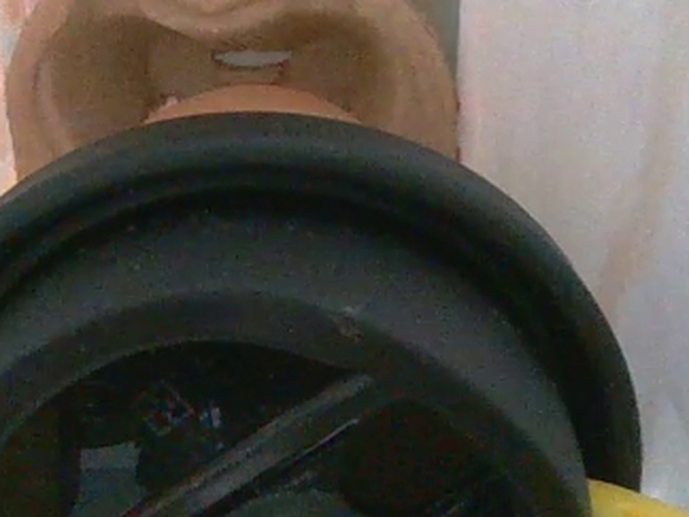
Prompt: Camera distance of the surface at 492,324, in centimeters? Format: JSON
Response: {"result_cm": 8.1}

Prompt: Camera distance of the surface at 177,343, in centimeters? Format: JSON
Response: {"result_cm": 7.2}

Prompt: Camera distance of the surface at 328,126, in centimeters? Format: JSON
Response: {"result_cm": 8.2}

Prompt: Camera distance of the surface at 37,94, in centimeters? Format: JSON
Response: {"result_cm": 18.5}

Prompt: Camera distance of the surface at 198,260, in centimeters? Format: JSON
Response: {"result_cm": 7.0}

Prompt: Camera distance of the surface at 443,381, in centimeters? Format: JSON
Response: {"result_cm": 7.1}

